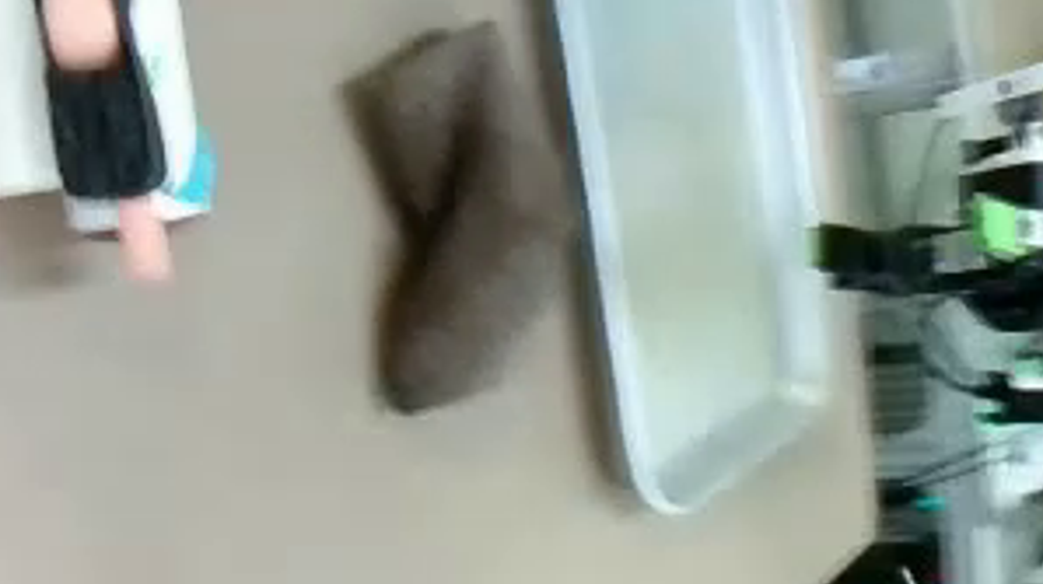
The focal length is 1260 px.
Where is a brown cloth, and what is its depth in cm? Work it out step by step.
Position in the image: (460, 145)
Edges: (451, 33), (486, 388)
Size in pixels = √((486 − 451)² + (388 − 33)²) = 357 px
Physical size ≈ 16.0 cm
Distance = focal length × physical size / size in pixels = 1260 × 16.0 / 357 = 56.5 cm
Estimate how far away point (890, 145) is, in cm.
366.2
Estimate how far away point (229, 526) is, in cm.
47.1
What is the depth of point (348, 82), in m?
0.539
